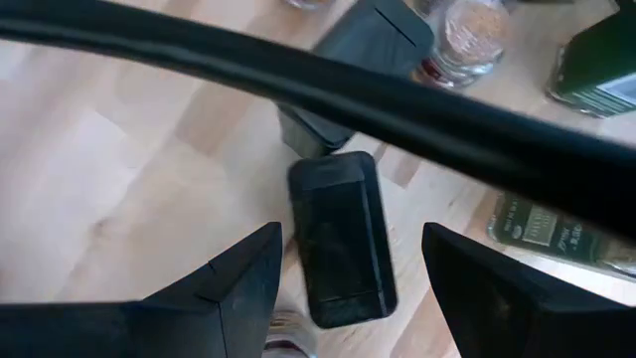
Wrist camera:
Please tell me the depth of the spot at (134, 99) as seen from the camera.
Around 18.2 cm.
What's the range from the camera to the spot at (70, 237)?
Depth: 17.5 cm.
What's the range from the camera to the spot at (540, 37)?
The spot at (540, 37) sits about 20.6 cm away.
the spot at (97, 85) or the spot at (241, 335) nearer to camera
Closer: the spot at (241, 335)
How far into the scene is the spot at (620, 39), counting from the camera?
Maybe 16.0 cm.
